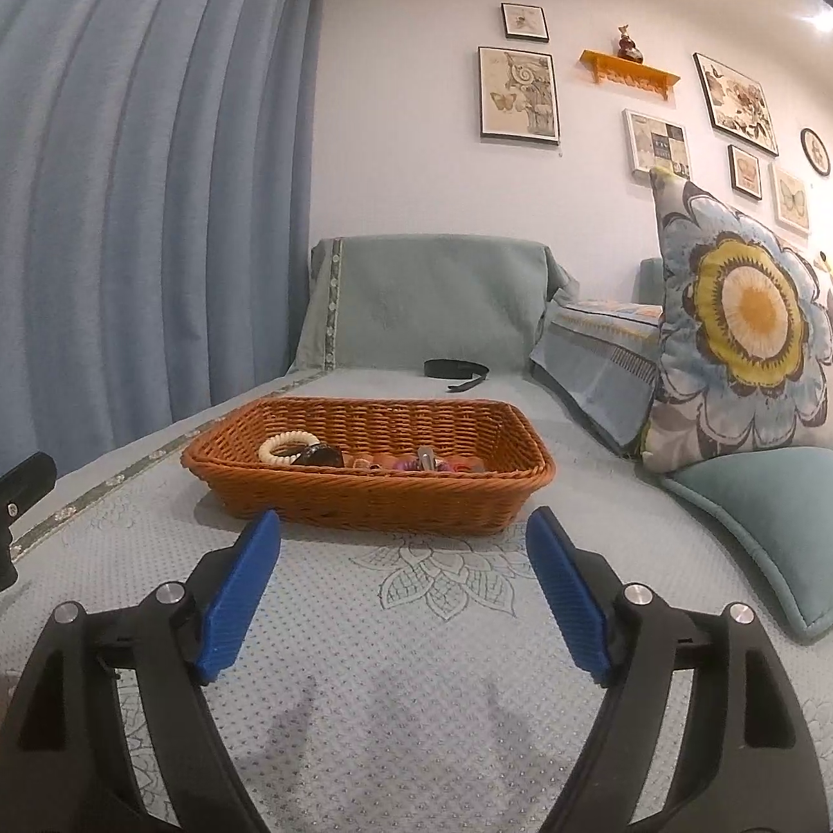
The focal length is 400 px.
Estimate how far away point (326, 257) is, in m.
1.252
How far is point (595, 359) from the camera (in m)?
0.701
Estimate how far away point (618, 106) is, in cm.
105.8
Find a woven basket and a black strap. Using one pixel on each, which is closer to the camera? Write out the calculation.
Woven basket: pixel (381, 500), depth ~ 27.4 cm
Black strap: pixel (448, 370), depth ~ 109.8 cm
Comparison: 27.4 < 109.8
Closer to the camera: woven basket
